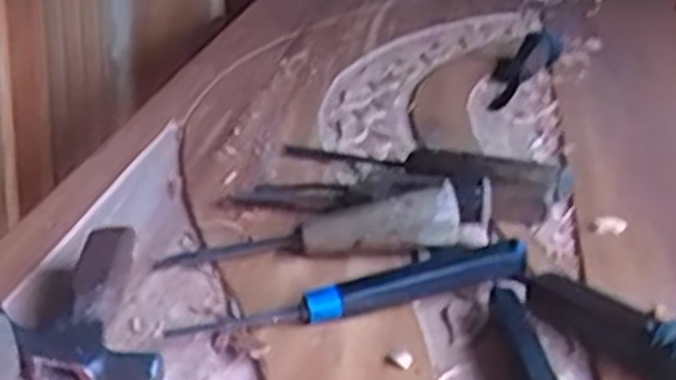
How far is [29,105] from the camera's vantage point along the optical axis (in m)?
1.587

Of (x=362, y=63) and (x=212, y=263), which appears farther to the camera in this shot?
(x=362, y=63)

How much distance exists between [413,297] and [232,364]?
125mm

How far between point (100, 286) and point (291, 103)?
1.343 ft

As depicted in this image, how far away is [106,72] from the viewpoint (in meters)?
1.607

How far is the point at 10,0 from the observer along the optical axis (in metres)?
1.515

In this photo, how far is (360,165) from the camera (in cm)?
80.0

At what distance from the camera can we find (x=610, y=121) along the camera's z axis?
33.72 inches

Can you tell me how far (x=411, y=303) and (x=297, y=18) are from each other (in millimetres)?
751

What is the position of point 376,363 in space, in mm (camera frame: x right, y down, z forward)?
(22, 98, 541)

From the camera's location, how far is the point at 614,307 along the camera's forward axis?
55.7 cm

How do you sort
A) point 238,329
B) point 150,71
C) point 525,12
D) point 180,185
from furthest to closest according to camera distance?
point 150,71 → point 525,12 → point 180,185 → point 238,329

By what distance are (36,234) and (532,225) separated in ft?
1.183

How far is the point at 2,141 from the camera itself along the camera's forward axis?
1.521m

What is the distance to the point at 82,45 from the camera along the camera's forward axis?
160.0 cm

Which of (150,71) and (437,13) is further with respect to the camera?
(150,71)

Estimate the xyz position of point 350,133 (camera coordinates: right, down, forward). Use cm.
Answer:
(1.1, -5.2, 89.6)

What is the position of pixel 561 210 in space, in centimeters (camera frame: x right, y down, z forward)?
(16.4, 1.6, 71.4)

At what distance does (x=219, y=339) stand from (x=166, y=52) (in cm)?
103.9

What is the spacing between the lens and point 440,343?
1.861ft

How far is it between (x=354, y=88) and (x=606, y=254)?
1.387ft

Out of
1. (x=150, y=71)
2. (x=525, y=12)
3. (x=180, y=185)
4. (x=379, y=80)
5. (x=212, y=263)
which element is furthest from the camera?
(x=150, y=71)

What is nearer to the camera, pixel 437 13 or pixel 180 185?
pixel 180 185
